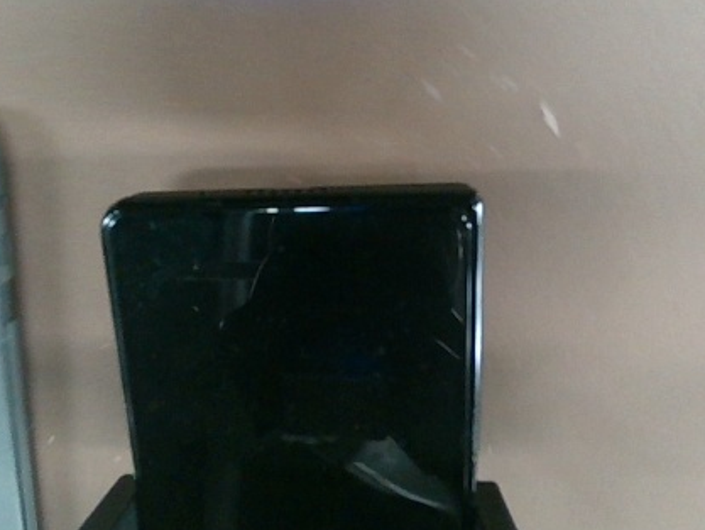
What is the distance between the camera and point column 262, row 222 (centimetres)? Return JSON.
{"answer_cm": 12.0}

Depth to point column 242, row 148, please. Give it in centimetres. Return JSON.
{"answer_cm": 14.8}

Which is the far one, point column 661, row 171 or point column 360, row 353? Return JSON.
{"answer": "point column 661, row 171"}

